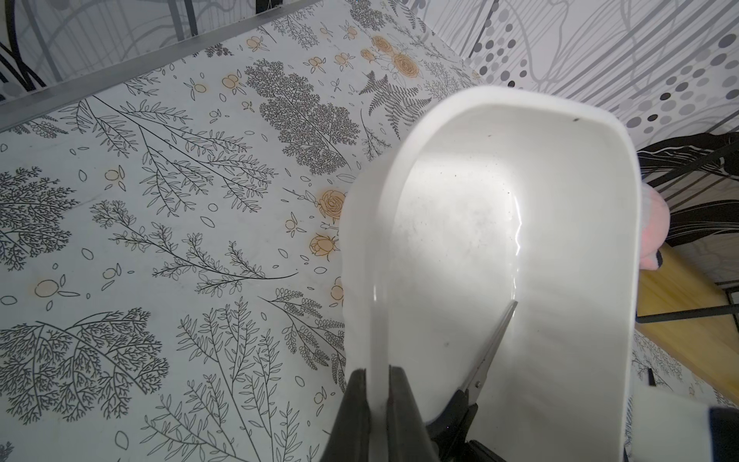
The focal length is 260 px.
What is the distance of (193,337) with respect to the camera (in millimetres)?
154

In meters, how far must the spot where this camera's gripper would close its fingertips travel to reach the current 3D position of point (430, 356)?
0.063

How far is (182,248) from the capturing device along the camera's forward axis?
0.552 ft

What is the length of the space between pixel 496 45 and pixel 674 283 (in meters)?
0.441

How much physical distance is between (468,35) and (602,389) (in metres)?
0.459

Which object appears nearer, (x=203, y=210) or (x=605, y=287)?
(x=605, y=287)

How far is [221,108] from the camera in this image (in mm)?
214

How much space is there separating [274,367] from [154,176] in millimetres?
145

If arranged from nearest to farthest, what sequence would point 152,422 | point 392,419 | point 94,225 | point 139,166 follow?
point 392,419 < point 152,422 < point 94,225 < point 139,166

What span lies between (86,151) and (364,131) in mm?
208

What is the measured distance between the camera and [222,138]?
0.206 metres

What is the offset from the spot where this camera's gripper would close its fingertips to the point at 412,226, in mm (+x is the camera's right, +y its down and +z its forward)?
(21, -54, 49)

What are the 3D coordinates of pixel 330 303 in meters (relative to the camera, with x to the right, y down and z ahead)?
(-0.032, 0.049, 0.192)

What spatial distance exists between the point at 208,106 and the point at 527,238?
26.0 cm

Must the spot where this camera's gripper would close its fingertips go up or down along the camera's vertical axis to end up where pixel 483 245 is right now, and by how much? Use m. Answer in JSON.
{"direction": "up", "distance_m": 0.043}

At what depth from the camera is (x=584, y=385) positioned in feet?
0.516

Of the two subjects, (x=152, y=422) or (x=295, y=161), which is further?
(x=295, y=161)

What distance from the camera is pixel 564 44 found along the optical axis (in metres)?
0.367

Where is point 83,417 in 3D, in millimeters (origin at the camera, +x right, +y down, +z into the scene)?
(-142, 84, 127)

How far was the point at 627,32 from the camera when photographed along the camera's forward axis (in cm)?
33.4

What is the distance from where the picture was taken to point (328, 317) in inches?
7.39

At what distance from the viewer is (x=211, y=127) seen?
20.5cm

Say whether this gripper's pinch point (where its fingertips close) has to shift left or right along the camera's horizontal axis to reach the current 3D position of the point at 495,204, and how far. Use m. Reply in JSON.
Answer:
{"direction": "right", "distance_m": 0.078}

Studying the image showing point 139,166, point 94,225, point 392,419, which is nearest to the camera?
point 392,419

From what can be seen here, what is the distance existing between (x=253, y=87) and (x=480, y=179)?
211 mm

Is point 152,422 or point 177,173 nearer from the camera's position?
point 152,422

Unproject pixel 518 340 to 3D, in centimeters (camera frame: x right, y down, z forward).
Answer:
(10.1, 7.1, 18.1)
